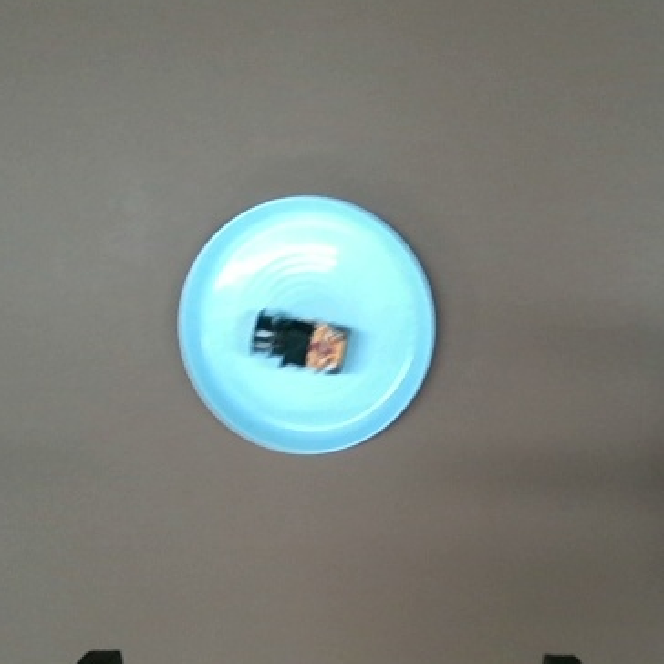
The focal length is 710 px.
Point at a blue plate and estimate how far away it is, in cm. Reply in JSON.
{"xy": [309, 258], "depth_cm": 51.4}
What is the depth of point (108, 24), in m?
0.50
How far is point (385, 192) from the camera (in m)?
0.51
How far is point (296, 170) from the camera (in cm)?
51.1
